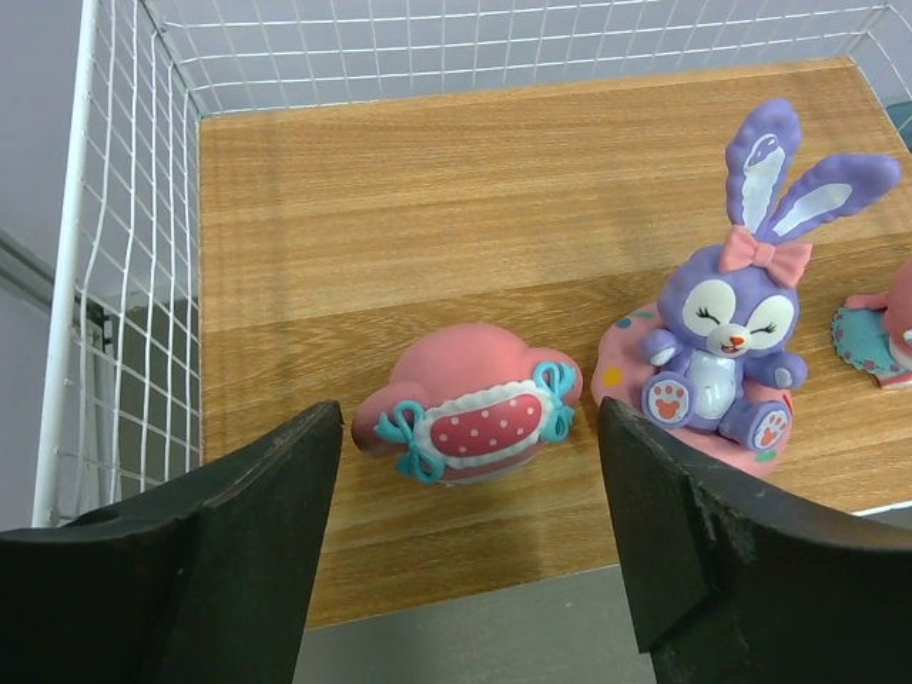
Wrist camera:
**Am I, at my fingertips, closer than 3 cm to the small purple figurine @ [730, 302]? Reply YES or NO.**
NO.

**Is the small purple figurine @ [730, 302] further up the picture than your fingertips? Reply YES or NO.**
YES.

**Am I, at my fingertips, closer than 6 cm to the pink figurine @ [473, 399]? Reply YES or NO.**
YES.

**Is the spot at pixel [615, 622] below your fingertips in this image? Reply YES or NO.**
YES.

